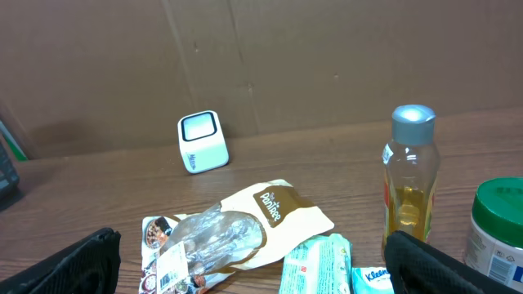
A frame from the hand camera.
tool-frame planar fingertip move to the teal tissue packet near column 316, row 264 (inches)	2 right / 6 down
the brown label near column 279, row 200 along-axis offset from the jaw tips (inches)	8
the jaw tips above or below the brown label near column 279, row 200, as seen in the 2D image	below
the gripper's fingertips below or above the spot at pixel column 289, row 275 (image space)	above
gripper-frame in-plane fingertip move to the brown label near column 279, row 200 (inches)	1 right / 5 down
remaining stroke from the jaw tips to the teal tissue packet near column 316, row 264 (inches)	5
